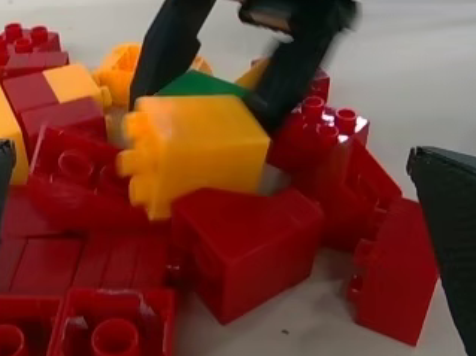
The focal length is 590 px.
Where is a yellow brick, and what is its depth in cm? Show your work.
Location: (196, 140)
Opposite edges: (118, 158), (266, 155)
Apparent span = sqrt((266 - 118)^2 + (158 - 155)^2) = 148 px
Physical span: about 4.8 cm
Distance = focal length * physical span / apparent span = 590 * 4.8 / 148 = 19.1 cm
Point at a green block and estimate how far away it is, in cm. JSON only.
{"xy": [190, 84], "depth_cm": 23.1}
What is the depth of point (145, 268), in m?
0.176
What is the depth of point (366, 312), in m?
0.176
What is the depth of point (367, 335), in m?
0.176
